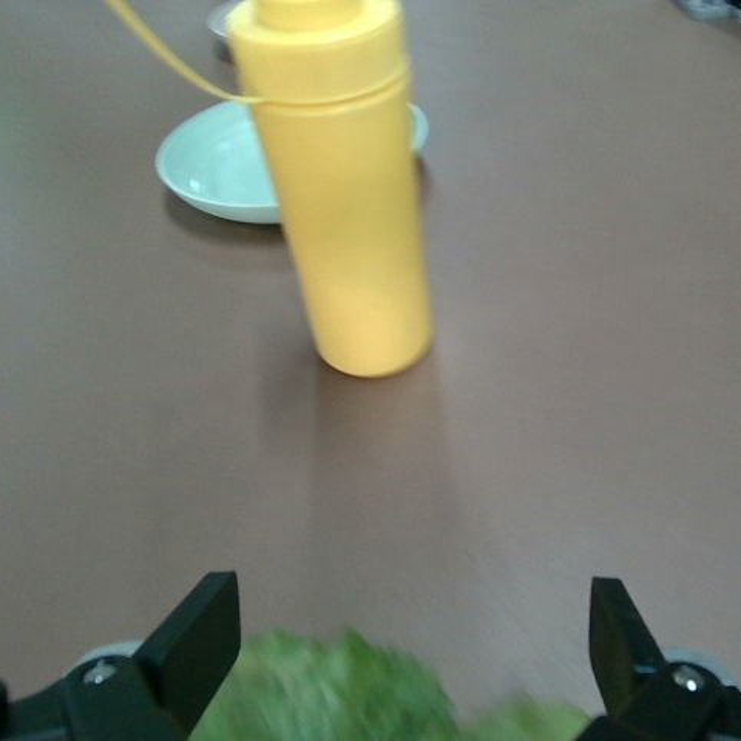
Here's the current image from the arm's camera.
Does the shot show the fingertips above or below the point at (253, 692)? In the shot, the fingertips are above the point at (253, 692).
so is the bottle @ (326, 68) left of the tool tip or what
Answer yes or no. yes
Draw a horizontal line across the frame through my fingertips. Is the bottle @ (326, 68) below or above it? The bottle @ (326, 68) appears above the fingertips in the frame.
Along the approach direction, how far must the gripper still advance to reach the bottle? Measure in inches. Along where the gripper points, the separation between its tips and the bottle is 2.1 inches.
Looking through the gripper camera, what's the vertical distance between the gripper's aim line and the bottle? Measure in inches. The up/down move of the end effector in its own frame that lines it up with the bottle is 6.1 inches up.
